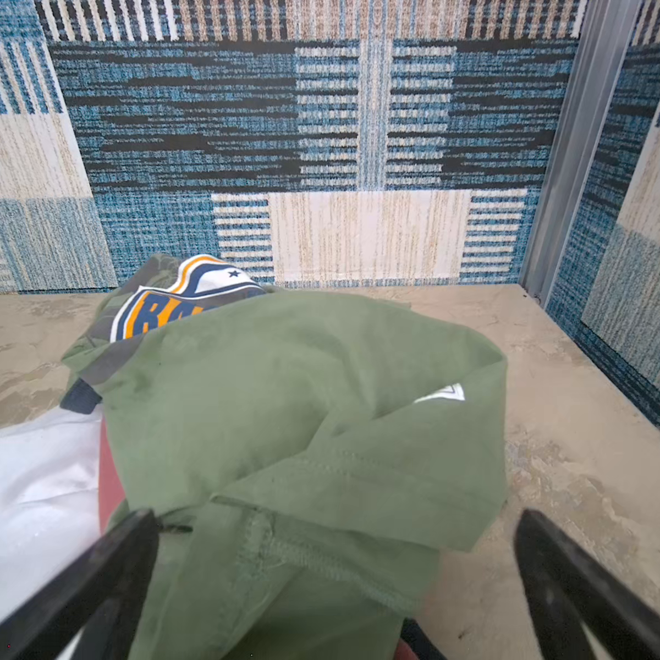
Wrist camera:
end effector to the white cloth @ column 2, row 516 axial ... 5.8 cm
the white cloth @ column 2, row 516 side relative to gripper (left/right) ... Left
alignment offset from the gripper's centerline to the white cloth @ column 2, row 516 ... 15.5 cm to the left, then 6.7 cm down
